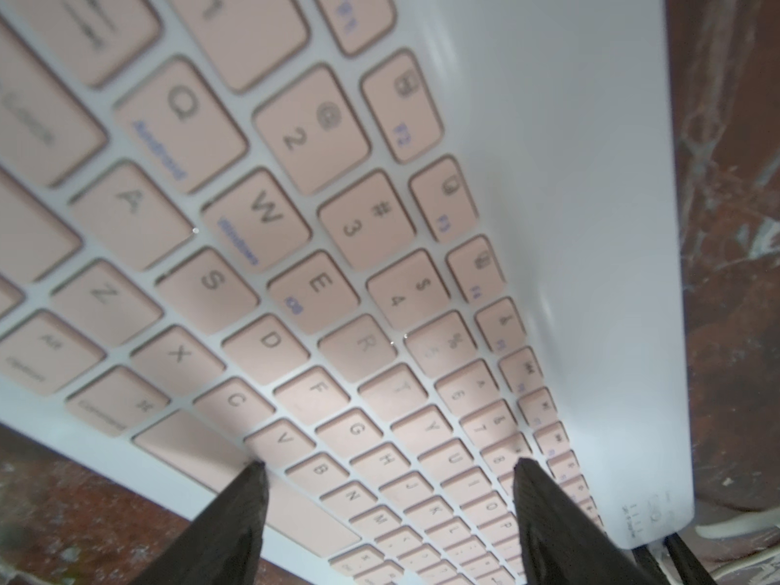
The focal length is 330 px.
Input: Where along the depth axis is the pink keyboard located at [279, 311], counting from the camera in centimetres? Round it.
Output: 7 centimetres
Input: Where's the pink keyboard relative to the claw, left or right?
Output: left
Input: My hand camera: how far up or down to the pink keyboard from my aim in centimetres? Round it.
Output: 5 centimetres up
